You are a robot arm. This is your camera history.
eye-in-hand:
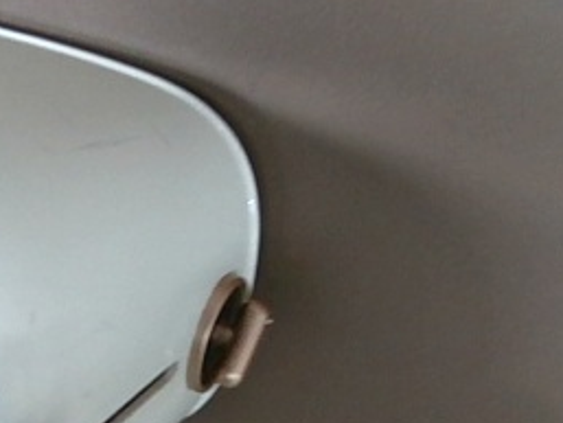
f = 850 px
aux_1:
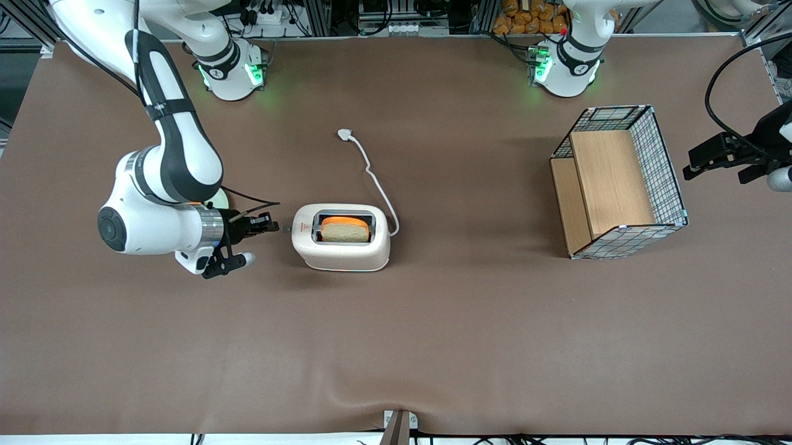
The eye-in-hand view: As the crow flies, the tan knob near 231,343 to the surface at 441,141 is 0.090m.
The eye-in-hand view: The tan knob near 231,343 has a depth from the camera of 0.266m.
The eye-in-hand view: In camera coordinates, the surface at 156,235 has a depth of 0.221m.
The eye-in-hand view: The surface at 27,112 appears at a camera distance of 0.222m.
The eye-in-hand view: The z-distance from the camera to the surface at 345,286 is 0.298m.
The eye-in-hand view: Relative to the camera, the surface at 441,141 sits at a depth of 0.277m.
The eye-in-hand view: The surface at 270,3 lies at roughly 0.283m from the camera.
